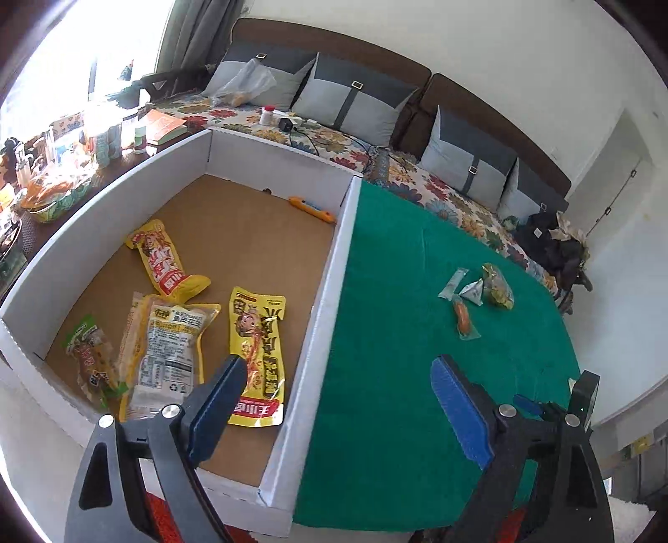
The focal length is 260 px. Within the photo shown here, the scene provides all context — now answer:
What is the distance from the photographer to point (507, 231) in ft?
3.925

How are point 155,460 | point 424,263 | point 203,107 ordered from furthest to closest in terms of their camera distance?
point 203,107 → point 424,263 → point 155,460

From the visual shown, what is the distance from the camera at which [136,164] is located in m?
0.512

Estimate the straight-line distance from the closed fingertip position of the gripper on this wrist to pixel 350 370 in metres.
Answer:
0.179

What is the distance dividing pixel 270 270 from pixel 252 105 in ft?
4.056

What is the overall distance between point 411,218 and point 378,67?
1119mm

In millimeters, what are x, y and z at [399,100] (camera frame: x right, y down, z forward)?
(328, -985, 1073)

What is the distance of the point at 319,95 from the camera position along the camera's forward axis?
1.057 m

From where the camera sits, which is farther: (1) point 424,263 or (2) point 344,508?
(1) point 424,263

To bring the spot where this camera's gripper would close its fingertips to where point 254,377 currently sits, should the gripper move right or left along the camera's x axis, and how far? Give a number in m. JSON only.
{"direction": "left", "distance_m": 0.085}

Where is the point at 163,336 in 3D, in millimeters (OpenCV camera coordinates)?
(-177, 50, 215)

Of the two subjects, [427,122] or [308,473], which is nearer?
[308,473]

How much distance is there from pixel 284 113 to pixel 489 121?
116.6cm

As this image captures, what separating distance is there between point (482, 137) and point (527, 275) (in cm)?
90.3

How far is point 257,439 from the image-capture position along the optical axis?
214 mm

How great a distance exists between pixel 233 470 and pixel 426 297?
39.2cm

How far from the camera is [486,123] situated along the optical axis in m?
1.104

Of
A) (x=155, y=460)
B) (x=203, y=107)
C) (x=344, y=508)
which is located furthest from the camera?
(x=203, y=107)

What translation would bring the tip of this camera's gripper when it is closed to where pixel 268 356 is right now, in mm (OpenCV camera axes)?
(-75, 40, 137)

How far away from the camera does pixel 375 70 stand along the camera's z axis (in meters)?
1.007

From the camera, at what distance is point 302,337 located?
0.998 ft

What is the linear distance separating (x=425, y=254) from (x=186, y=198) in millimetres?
484

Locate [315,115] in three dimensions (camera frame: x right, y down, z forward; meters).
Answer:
(-0.111, -0.885, 1.109)

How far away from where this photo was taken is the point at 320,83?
102.7 centimetres

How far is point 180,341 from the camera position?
0.723 ft

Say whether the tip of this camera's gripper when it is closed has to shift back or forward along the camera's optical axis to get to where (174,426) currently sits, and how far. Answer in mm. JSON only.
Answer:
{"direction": "back", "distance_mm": 70}

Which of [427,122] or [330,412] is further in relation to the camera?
[427,122]
